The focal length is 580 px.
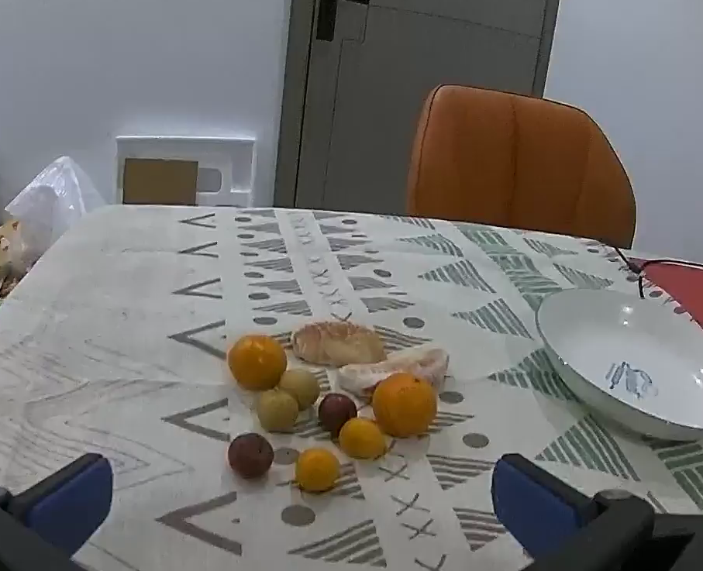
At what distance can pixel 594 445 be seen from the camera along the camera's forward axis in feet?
1.197

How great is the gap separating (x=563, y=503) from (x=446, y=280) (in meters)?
0.469

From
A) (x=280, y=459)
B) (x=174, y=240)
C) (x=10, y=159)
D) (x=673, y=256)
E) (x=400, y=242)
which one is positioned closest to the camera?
(x=280, y=459)

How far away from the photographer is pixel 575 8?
1.631 metres

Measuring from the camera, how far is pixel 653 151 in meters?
1.325

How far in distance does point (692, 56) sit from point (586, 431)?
1203 millimetres

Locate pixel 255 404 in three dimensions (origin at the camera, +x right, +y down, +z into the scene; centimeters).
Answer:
(-6.2, 7.7, 36.5)

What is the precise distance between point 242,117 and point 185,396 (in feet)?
5.090

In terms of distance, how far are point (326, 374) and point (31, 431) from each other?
205 millimetres

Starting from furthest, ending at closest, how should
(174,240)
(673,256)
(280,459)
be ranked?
(673,256) > (174,240) > (280,459)

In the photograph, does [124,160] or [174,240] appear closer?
[174,240]

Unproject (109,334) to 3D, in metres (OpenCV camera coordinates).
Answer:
(-0.179, 0.035, 0.402)

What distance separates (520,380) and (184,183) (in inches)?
60.95

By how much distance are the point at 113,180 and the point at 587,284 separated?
159.8cm

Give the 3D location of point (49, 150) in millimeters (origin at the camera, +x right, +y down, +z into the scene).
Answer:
(-988, -462, 1687)

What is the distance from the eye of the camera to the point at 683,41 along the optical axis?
3.814 feet

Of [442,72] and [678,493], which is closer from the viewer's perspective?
[678,493]

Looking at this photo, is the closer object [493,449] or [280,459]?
[280,459]

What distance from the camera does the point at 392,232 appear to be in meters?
0.660

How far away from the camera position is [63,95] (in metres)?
1.621

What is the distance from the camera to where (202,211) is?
0.654 metres

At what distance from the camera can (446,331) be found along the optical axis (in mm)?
474

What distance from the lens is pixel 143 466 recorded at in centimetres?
29.4
